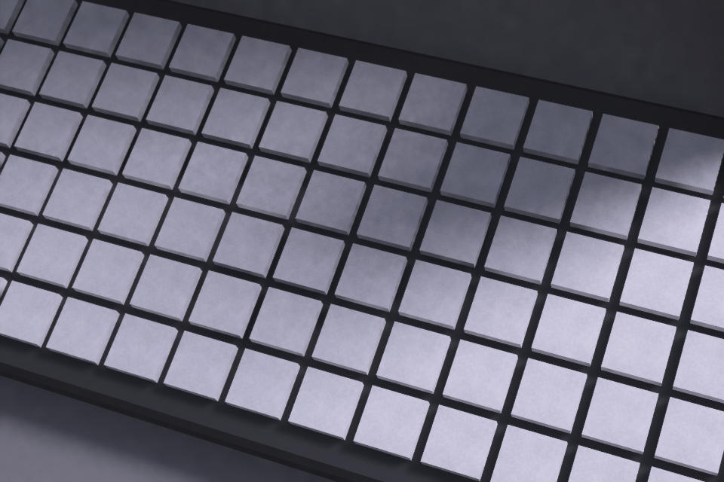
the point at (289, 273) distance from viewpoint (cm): 36.0
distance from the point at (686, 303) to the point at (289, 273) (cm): 11.0
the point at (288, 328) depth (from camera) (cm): 35.4
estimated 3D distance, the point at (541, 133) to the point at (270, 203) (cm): 8.1
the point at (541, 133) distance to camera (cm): 36.4
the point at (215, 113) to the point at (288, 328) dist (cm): 7.5
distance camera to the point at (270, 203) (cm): 37.0
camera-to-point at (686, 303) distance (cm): 34.0
